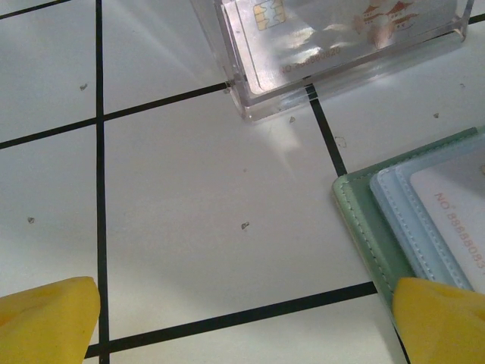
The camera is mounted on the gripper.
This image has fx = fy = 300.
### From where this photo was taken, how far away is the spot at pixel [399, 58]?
13.0 cm

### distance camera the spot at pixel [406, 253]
9.5 cm

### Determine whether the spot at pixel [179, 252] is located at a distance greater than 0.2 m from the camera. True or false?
false

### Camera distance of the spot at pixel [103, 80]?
15.5 cm

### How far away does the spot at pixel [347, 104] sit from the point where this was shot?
12.9 cm

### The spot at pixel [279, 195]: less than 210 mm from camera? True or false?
true

